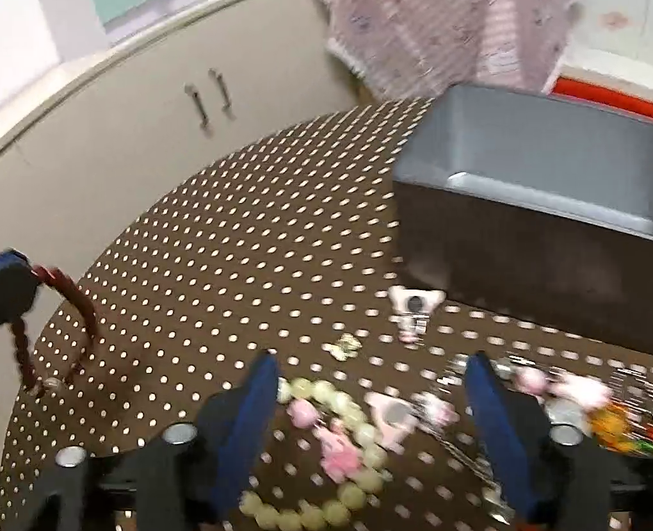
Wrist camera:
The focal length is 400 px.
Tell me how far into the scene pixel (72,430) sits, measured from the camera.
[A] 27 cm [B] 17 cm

B

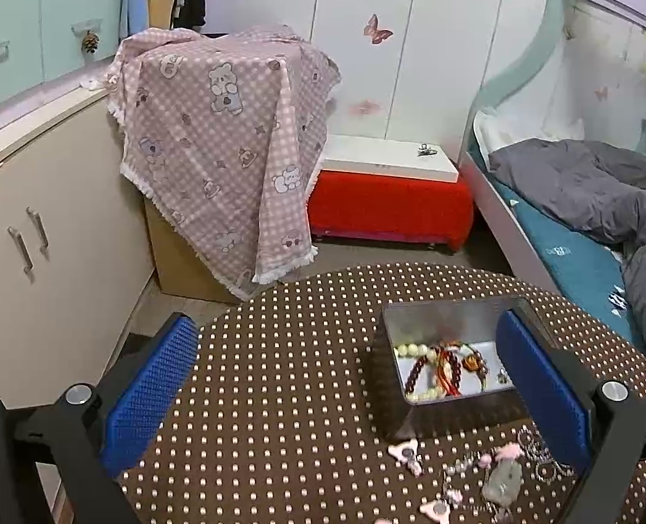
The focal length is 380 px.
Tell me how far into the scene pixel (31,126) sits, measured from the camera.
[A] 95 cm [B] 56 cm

B

